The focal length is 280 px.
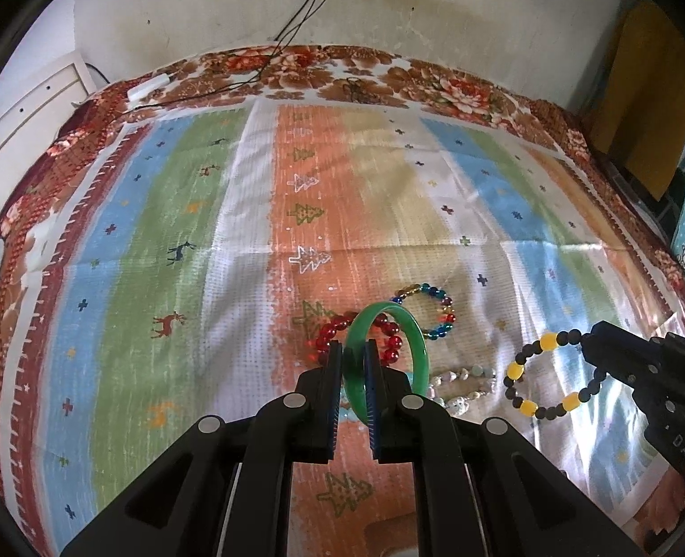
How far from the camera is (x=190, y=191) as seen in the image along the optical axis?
12.54 inches

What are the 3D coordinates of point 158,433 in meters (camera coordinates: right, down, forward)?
(-0.150, 0.123, 0.157)

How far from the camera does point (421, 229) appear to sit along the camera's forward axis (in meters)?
0.32

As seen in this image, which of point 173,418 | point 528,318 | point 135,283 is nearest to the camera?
point 173,418

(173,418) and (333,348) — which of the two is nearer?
(333,348)

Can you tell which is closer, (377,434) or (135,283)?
(377,434)

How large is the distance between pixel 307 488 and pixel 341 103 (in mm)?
672

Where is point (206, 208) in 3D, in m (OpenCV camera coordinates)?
(-0.168, -0.087, 0.303)

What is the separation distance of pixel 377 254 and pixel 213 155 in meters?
0.30

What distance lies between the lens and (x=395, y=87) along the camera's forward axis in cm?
62.8

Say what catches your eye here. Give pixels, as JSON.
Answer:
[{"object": "black-and-yellow bead bracelet", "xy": [544, 377]}, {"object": "green bangle", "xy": [392, 341]}]

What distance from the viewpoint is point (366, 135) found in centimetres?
44.6

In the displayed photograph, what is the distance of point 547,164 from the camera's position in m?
0.58

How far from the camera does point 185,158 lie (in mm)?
362

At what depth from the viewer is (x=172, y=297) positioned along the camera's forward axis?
0.23 meters

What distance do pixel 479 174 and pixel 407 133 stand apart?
161 millimetres

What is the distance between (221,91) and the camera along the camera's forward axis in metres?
0.53

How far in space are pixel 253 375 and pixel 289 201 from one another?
0.21m
